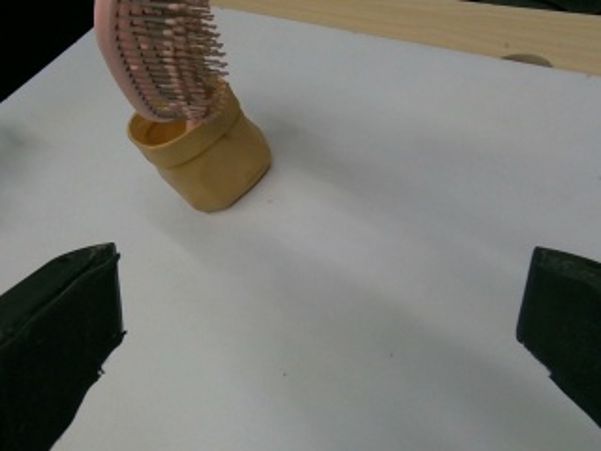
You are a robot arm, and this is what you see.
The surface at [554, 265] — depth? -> 8.2 centimetres
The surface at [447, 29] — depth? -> 39.1 centimetres
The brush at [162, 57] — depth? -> 21.5 centimetres
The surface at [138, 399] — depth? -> 24.9 centimetres
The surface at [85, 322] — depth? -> 7.2 centimetres
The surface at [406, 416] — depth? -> 20.7 centimetres
